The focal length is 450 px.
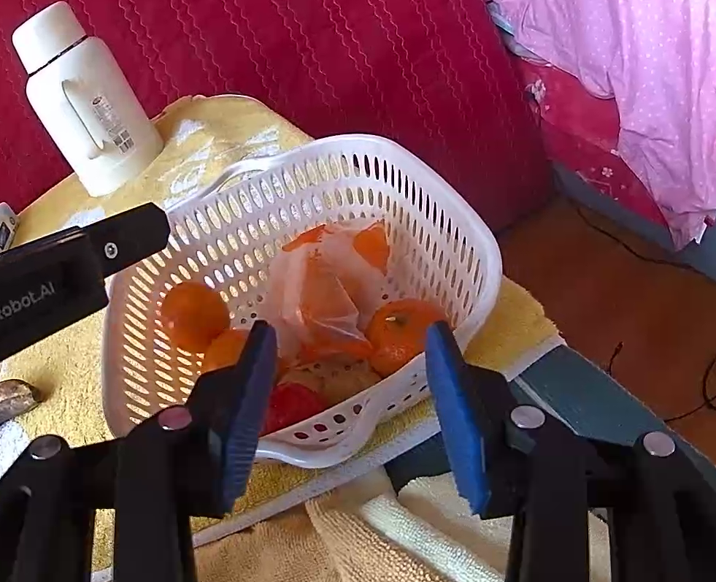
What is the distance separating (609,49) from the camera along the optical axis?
29.38 inches

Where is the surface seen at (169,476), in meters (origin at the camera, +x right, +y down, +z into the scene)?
(-0.031, 0.032, 0.066)

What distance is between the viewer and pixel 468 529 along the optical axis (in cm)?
12.8

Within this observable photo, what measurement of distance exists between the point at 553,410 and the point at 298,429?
11.5 centimetres

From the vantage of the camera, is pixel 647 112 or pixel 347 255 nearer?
pixel 347 255

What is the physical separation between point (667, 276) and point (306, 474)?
3.459 ft

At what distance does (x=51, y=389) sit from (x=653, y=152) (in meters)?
1.04

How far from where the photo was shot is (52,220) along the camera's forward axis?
495 millimetres

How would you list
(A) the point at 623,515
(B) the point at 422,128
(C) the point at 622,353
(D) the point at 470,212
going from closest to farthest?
(A) the point at 623,515 < (D) the point at 470,212 < (C) the point at 622,353 < (B) the point at 422,128

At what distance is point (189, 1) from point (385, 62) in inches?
18.14

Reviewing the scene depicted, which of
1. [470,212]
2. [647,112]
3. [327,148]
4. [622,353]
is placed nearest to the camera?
[470,212]

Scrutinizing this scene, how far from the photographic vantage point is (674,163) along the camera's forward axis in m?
0.72

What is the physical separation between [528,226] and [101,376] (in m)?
1.21

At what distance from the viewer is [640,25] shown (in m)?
0.64

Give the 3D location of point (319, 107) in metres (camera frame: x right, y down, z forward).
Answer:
(-0.084, -0.396, 0.916)

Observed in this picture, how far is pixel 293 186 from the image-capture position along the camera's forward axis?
0.25m

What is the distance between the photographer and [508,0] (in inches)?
38.52

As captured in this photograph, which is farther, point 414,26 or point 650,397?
point 414,26

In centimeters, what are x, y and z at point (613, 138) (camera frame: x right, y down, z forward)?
(58.4, -32.3, 85.5)

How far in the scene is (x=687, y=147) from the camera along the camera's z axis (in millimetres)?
671

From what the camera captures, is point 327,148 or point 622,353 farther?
point 622,353

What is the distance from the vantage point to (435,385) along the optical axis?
0.359 feet

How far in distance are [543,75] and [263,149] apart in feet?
3.07
